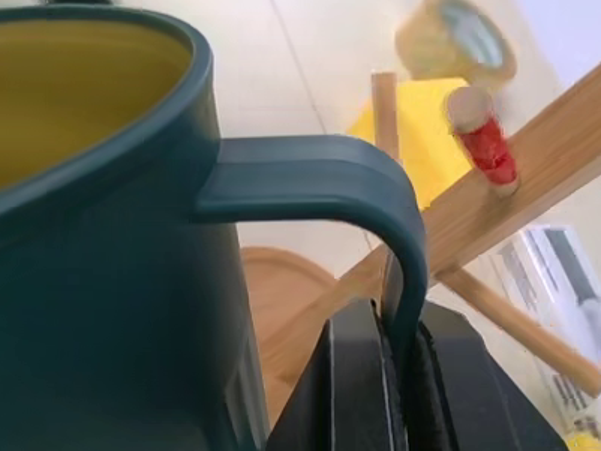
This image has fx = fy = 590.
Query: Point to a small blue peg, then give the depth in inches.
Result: not in view
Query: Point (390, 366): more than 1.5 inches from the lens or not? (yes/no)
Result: yes
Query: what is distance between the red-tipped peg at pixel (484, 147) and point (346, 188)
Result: roughly 2.9 inches
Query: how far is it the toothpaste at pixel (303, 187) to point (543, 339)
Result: not in this picture
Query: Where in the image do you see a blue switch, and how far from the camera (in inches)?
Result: blue switch not found
